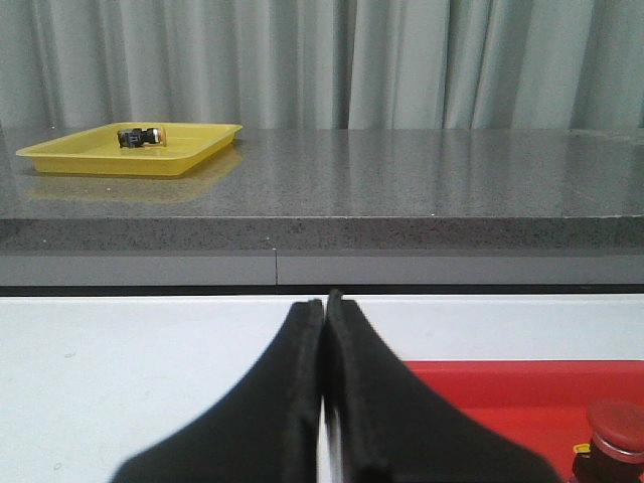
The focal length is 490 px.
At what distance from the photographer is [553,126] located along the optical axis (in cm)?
114.1

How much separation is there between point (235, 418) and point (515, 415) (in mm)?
374

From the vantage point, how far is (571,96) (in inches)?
43.56

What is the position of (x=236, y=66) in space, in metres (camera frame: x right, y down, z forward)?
(-0.192, -0.341, 1.109)

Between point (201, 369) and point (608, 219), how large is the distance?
44.5 centimetres

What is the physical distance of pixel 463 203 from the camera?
584 millimetres

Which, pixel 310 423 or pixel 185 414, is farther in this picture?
pixel 185 414

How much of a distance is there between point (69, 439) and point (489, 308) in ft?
1.363

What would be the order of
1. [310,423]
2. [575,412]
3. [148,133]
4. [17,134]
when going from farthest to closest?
[17,134]
[148,133]
[575,412]
[310,423]

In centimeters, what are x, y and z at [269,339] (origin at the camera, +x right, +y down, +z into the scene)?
(-5.3, 11.9, 48.6)

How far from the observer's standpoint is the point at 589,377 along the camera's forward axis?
39.1cm

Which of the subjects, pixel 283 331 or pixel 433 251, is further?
pixel 433 251

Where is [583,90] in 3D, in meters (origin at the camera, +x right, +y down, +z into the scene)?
(0.591, -0.293, 1.130)

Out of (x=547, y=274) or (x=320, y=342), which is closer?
(x=320, y=342)

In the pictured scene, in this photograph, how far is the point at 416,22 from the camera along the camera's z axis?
1.042 metres

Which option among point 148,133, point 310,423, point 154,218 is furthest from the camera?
point 148,133

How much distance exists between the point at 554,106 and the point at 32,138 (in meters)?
1.127

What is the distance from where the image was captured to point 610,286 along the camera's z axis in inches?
22.82

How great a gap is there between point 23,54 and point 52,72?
73 mm

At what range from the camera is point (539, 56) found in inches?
43.80

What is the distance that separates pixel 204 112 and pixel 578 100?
2.761 feet

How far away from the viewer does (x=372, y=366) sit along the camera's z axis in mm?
86

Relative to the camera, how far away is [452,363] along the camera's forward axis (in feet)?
1.311
